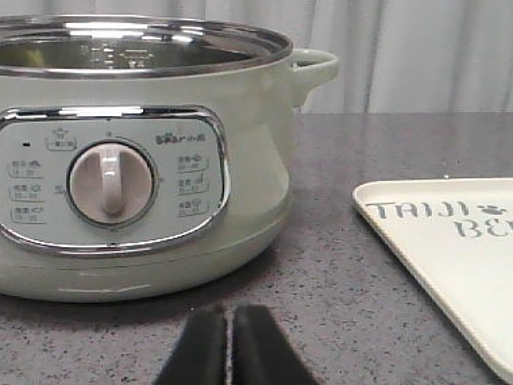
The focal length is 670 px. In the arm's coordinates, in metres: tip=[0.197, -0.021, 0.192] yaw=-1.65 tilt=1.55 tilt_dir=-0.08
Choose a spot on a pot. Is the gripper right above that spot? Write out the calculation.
Pot: at (105, 166)
Going straight down, the gripper lands: below the picture
Error right in the picture ≈ -0.049 m
Error up in the picture ≈ 0.186 m
Picture right, in the arm's axes = (cos(yaw), sin(yaw)) = (cos(-1.65), sin(-1.65)) = (-0.079, -0.997)
Picture up, in the arm's axes = (-sin(yaw), cos(yaw)) = (0.997, -0.079)
Move = error right × picture right + error up × picture up = -0.049 × (-0.079, -0.997) + 0.186 × (0.997, -0.079) = (0.189, 0.034) m
Target = tip + move = (0.197, -0.021) + (0.189, 0.034) = (0.386, 0.013) m
Length of the move = √(0.189² + 0.034²) = 0.192 m
Lined up (within 0.02 m)? 0.192 ≥ 0.02, so no
